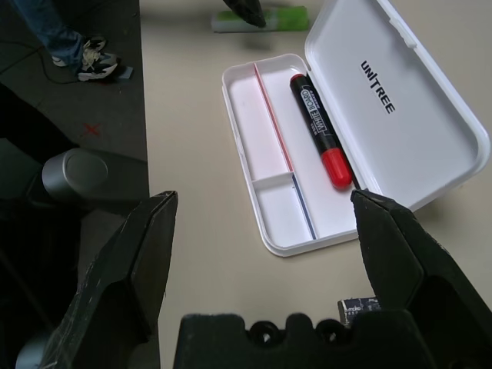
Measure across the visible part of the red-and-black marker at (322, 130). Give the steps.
Actual span: about 1.9 cm
Opposite edges: (312, 135), (331, 127)
Apparent span = sqrt((331 - 312)^2 + (135 - 127)^2) = 21 px
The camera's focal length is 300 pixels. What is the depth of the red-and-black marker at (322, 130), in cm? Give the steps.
Depth = focal length * actual span / apparent span = 300 * 1.9 / 21 = 27.1 cm
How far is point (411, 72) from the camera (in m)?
0.202
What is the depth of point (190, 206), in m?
0.260
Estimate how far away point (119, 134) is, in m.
1.226
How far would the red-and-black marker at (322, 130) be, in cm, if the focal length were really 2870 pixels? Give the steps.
Depth = focal length * actual span / apparent span = 2870 * 1.9 / 21 = 259.7 cm
